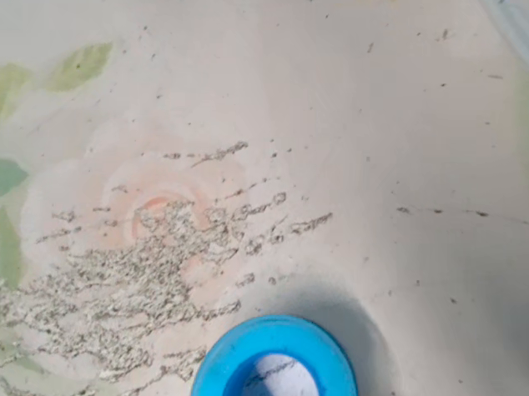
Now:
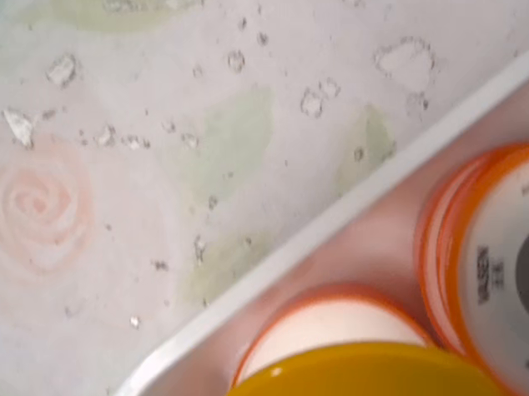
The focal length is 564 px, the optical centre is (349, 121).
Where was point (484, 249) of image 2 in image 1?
out of view
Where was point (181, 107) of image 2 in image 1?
out of view
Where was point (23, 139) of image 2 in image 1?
out of view
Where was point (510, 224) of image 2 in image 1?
out of view
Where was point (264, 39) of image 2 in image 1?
out of view
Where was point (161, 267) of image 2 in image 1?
out of view
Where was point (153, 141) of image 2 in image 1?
out of view
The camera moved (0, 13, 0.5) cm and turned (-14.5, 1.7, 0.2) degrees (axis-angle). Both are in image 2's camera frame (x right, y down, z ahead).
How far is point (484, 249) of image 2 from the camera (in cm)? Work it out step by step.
Same point in image 1: out of view, so can't triangulate
Depth by eye ≈ 15.4 cm
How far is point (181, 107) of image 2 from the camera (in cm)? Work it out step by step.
Same point in image 1: out of view, so can't triangulate
Depth by eye ≈ 21.0 cm
